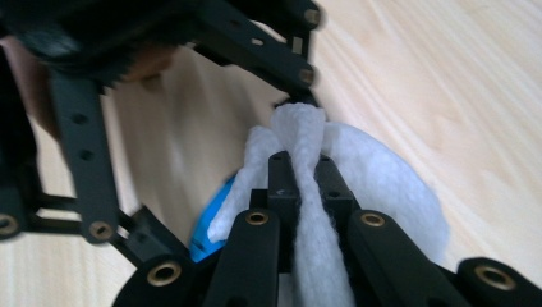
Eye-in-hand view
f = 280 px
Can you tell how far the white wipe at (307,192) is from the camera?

Around 0.078 m.

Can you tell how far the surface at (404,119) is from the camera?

Around 0.155 m.

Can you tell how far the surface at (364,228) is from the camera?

Around 0.063 m.

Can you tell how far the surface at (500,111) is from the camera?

Around 0.156 m.

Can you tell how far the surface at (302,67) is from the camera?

Around 0.106 m.

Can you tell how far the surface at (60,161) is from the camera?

Around 0.145 m.

